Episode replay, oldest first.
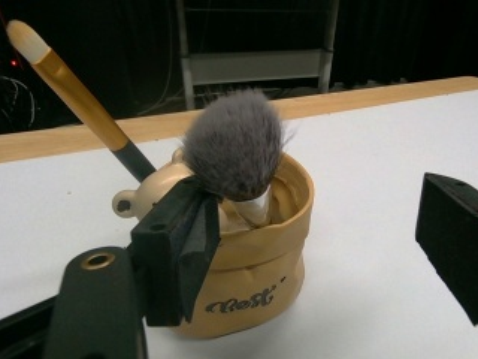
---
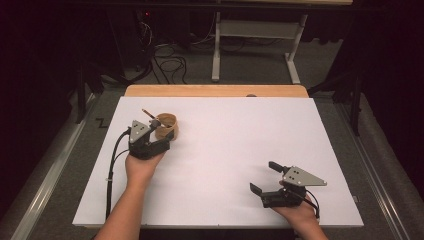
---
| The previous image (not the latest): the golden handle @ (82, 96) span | 6 centimeters |
